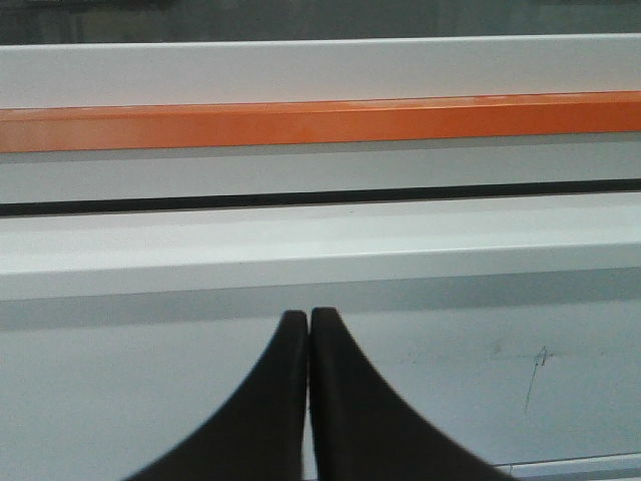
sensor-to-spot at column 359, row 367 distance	0.089 m
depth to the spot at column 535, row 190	0.358 m
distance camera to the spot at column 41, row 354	0.331 m
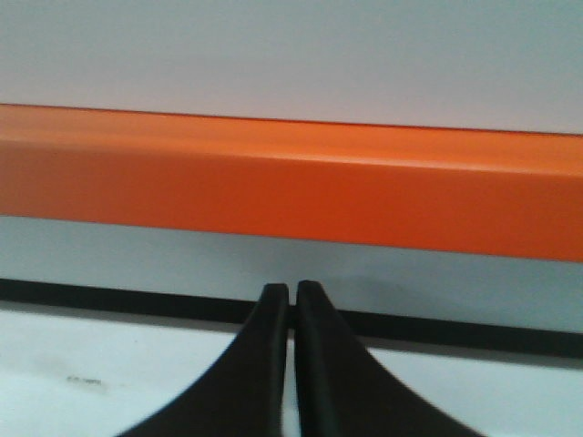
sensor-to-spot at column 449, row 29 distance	0.109 m
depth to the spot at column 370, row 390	0.071 m
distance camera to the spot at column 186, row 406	0.065 m
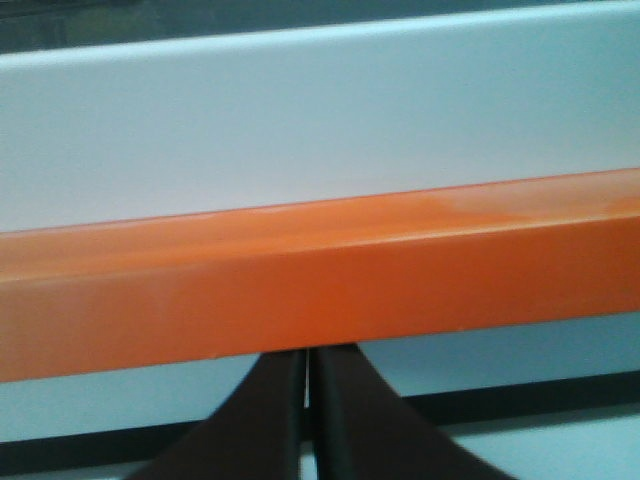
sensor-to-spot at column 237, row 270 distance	0.094 m
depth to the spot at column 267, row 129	0.113 m
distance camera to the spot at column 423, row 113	0.116 m
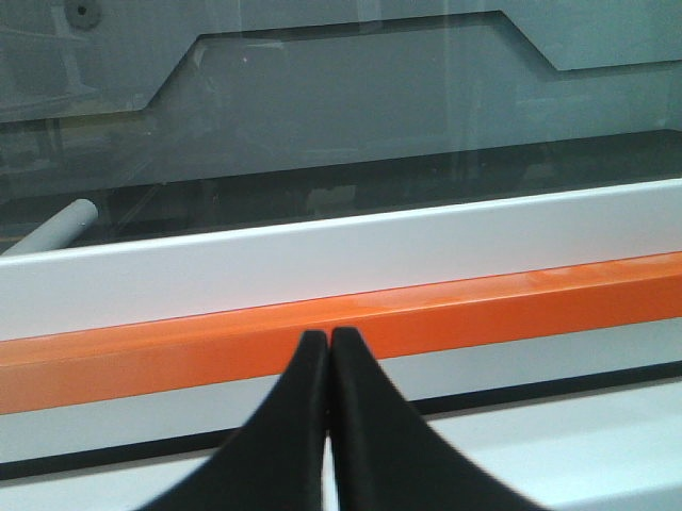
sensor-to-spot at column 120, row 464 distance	0.258 m
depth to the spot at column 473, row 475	0.065 m
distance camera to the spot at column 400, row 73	0.941 m
